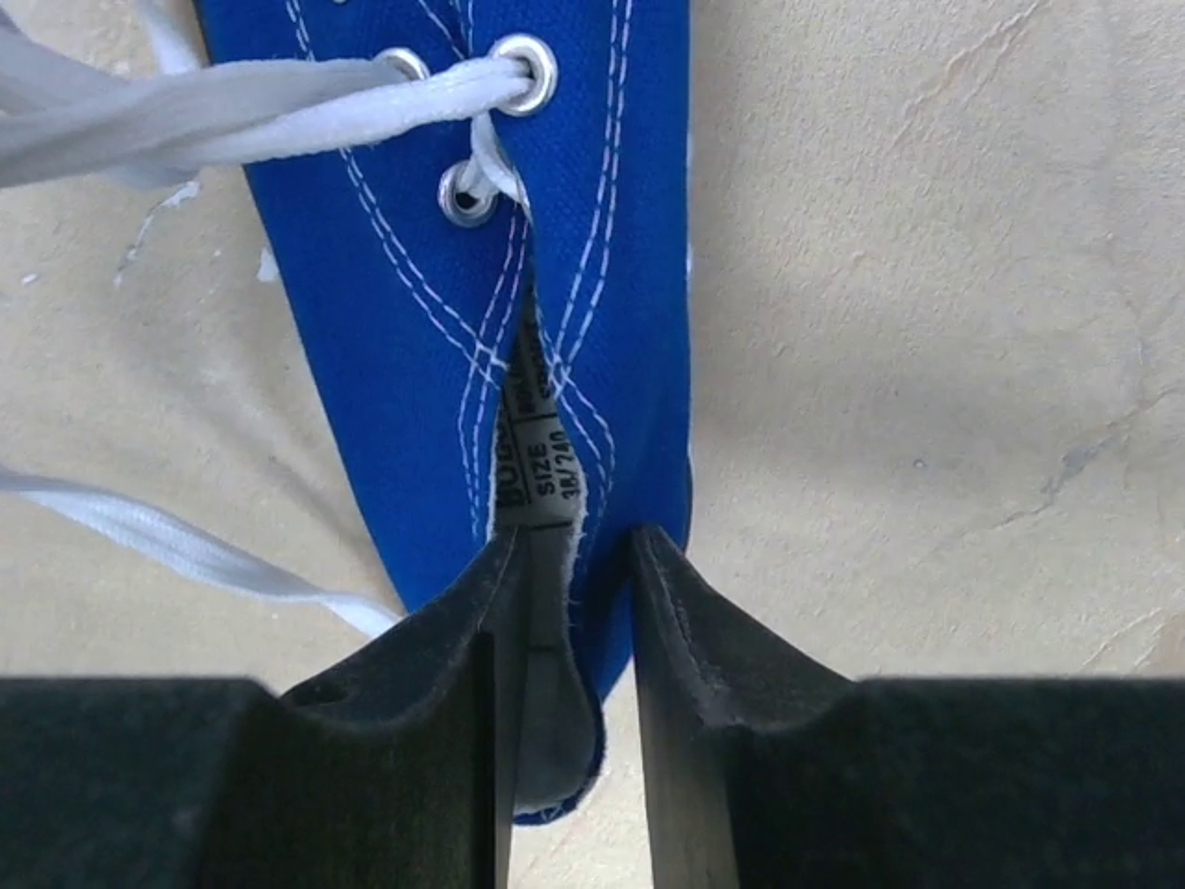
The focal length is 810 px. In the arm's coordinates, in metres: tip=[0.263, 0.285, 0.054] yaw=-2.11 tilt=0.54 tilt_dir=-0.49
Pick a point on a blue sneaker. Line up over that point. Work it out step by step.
Blue sneaker: at (493, 306)
Going straight down, the gripper lands at: (578, 540)
Error right in the image ≈ -0.014 m
Error up in the image ≈ 0.044 m
Image right, in the arm's axes = (cos(yaw), sin(yaw)) = (cos(-2.11), sin(-2.11)) = (-0.513, -0.858)
Image up, in the arm's axes = (-sin(yaw), cos(yaw)) = (0.858, -0.513)
Move = error right · image right + error up · image up = -0.014 · (-0.513, -0.858) + 0.044 · (0.858, -0.513) = (0.045, -0.011) m
New position = tip + move = (0.263, 0.285) + (0.045, -0.011) = (0.308, 0.274) m
Distance to move = √(0.045² + (-0.011)²) = 0.046 m
Already lined up (within 0.02 m)? 0.046 ≥ 0.02, so no
